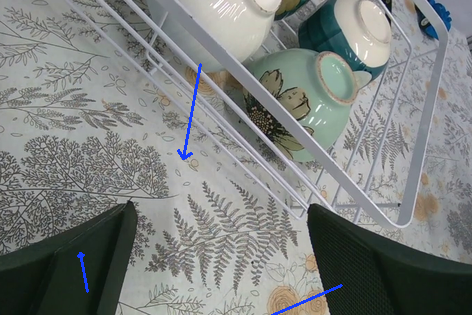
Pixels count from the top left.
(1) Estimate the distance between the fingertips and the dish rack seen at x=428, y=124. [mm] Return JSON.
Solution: {"result_mm": 230}
